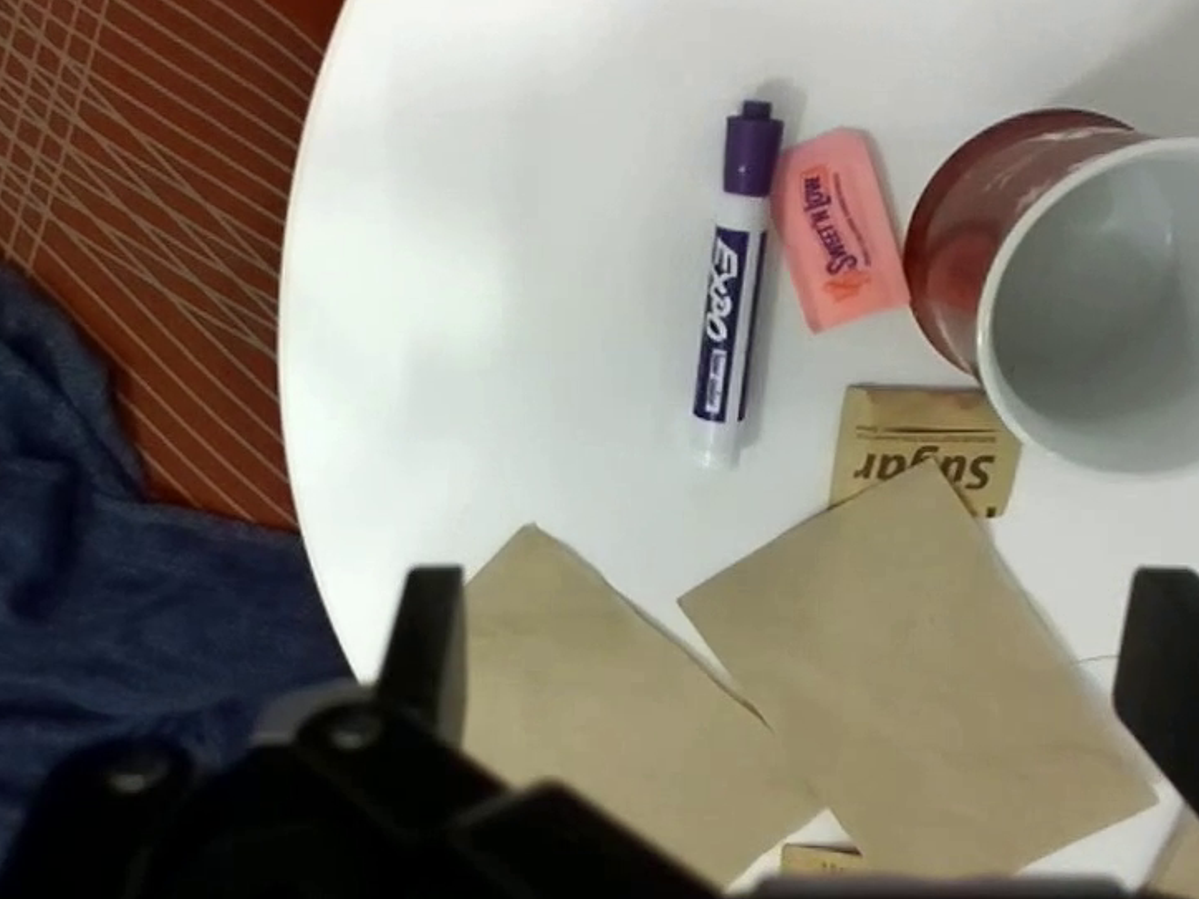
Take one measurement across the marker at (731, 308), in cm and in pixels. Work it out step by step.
Real span ≈ 12.7 cm
Edges: (711, 467), (758, 101)
Apparent span = √((758 - 711)² + (467 - 101)²) = 369 px
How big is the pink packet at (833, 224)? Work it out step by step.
Real span ≈ 6.1 cm
Edges: (807, 142), (862, 315)
Apparent span = √((862 - 807)² + (315 - 142)²) = 182 px
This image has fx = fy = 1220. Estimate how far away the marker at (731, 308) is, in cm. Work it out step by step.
Distance from the camera = focal length × real span / apparent span = 1220 × 12.7 / 369 = 42.0 cm
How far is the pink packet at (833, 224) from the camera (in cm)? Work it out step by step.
Distance from the camera = focal length × real span / apparent span = 1220 × 6.1 / 182 = 40.9 cm
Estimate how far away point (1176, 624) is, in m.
0.145
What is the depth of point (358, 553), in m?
0.458
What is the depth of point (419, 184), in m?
0.407
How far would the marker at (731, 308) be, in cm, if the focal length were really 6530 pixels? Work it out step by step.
Distance from the camera = focal length × real span / apparent span = 6530 × 12.7 / 369 = 224.7 cm
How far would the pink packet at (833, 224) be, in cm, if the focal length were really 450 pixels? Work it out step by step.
Distance from the camera = focal length × real span / apparent span = 450 × 6.1 / 182 = 15.1 cm
